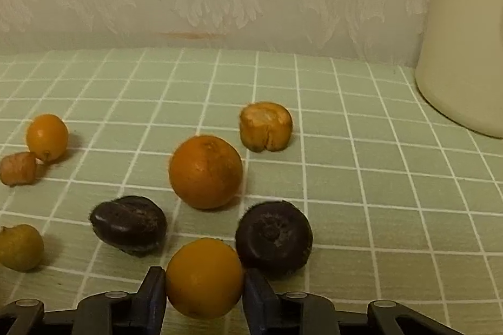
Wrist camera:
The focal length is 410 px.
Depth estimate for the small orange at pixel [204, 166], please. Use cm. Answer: Its depth is about 22.1 cm.
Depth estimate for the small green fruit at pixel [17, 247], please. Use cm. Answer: Its depth is about 19.5 cm.
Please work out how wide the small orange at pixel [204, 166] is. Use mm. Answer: Close to 42 mm.
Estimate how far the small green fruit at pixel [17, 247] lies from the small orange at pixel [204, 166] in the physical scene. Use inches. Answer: 4.3 in or so.
